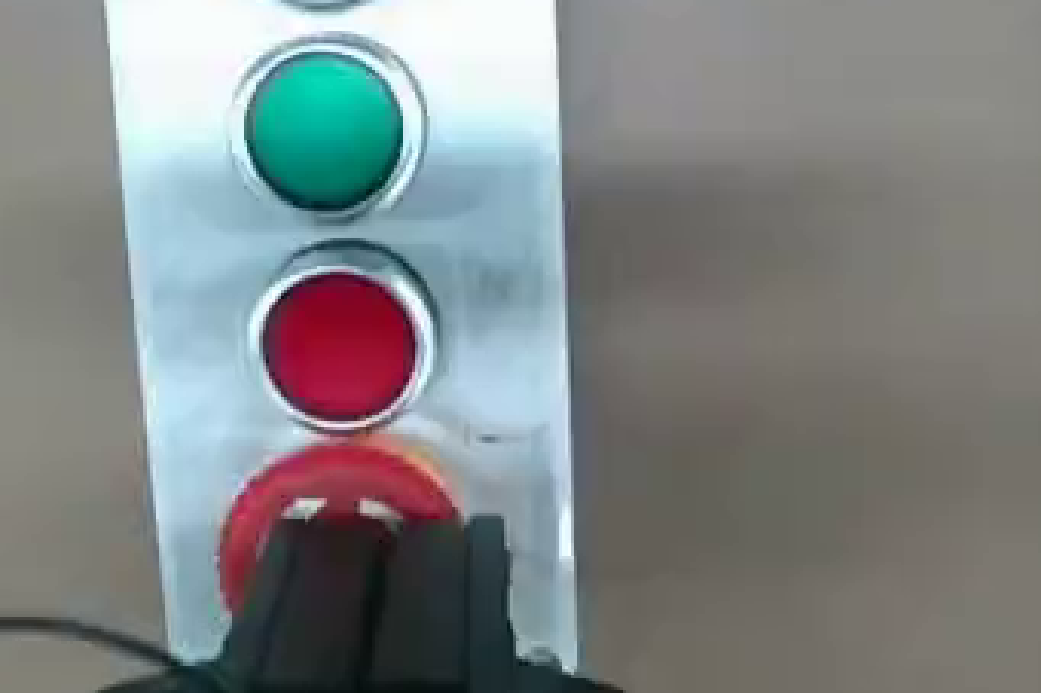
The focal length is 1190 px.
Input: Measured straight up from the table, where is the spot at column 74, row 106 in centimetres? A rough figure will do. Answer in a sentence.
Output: Its height is 0 cm.
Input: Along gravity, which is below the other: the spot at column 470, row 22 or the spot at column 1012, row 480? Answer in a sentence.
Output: It's the spot at column 1012, row 480.
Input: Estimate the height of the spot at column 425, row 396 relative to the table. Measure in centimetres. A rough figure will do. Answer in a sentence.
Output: It's 7 cm up.
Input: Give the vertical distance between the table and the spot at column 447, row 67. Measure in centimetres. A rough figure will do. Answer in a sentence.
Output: Its height is 7 cm.
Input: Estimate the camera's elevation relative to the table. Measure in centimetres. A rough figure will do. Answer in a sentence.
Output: It's 25 cm up.
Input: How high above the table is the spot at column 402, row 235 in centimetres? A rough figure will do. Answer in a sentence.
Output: It's 7 cm up.
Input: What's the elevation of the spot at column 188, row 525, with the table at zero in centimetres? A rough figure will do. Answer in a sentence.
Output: It's 7 cm up.
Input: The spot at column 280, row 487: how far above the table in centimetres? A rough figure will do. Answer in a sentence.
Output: It's 9 cm up.
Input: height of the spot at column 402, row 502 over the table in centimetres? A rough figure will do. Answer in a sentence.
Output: Its height is 9 cm.
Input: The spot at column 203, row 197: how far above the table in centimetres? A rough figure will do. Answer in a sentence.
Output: Its height is 7 cm.
